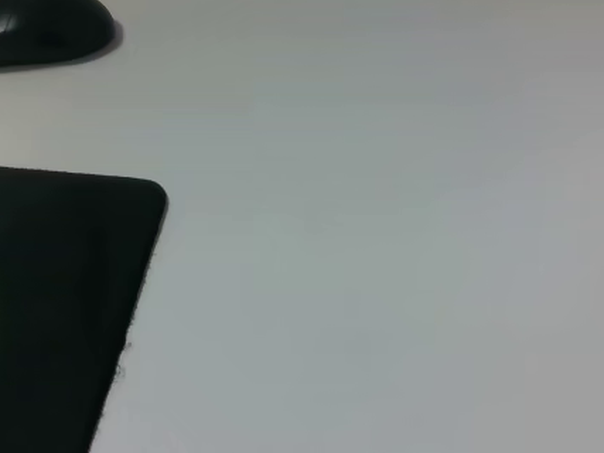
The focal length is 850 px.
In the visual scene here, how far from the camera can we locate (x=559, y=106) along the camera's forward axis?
53.3 centimetres

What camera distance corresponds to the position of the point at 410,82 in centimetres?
55.1

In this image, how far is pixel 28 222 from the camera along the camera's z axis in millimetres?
469

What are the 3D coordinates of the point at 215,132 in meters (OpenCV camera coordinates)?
(-0.053, -0.058, 0.522)

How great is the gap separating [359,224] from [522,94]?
0.484 feet

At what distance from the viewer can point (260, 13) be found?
0.601 meters

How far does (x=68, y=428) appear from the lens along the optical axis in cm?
39.2

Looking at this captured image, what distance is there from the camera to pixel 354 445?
1.274 ft

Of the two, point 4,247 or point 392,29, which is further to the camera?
point 392,29

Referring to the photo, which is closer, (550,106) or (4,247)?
(4,247)

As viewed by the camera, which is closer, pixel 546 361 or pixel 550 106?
pixel 546 361

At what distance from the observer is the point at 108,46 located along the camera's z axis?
22.74 inches

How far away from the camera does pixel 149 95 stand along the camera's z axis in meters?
0.545

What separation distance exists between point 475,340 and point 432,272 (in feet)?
0.149

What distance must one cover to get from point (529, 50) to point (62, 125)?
303mm

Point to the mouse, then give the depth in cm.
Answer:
(28, 24), 53.7 cm

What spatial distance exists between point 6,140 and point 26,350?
0.158 metres

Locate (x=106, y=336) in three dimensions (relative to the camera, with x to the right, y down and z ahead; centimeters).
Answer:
(-9.8, 5.5, 42.4)
